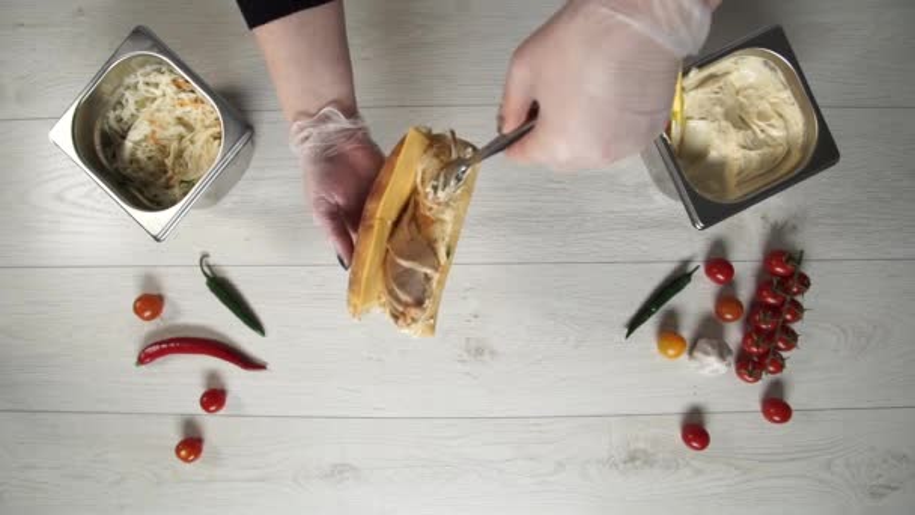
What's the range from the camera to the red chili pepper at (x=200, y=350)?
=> approx. 827 mm
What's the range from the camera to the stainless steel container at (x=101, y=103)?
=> approx. 743 mm
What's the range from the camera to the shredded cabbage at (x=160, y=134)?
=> approx. 762 mm
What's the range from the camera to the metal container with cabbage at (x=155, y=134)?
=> approx. 761 mm
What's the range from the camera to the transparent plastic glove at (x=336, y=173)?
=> approx. 712 mm
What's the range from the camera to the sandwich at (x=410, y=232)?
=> approx. 620 mm
